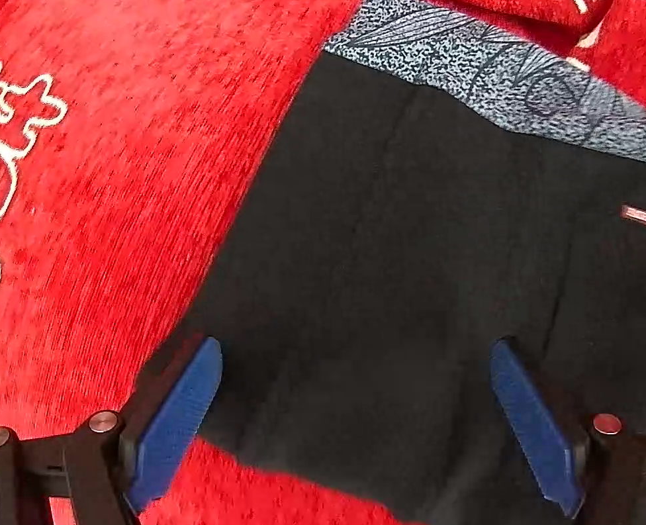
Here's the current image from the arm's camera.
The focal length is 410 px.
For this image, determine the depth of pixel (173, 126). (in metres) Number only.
0.178
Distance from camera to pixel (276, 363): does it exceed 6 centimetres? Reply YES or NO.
YES.
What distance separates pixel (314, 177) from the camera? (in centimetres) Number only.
15.7
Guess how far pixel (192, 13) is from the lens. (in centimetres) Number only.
19.4
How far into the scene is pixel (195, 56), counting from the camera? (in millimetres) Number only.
186
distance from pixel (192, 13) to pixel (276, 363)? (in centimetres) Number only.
19.3
